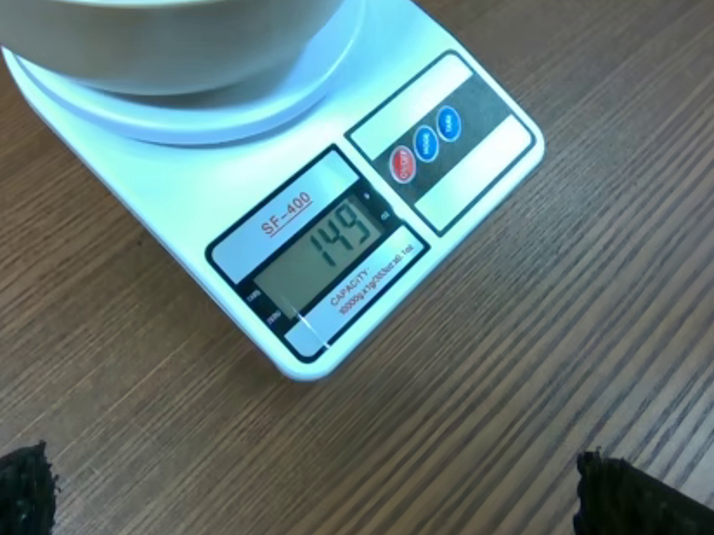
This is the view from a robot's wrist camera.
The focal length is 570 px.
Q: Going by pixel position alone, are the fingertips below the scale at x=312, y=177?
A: Yes
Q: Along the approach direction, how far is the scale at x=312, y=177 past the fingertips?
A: Around 13.9 centimetres
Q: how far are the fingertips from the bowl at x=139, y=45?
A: Around 11.8 centimetres
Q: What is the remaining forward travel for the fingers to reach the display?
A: Around 12.9 centimetres
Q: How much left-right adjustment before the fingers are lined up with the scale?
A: 0.6 centimetres to the left
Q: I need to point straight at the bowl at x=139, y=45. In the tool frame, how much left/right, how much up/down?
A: 4.8 centimetres to the left / 6.4 centimetres up
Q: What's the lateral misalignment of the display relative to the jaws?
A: 0.8 centimetres to the right
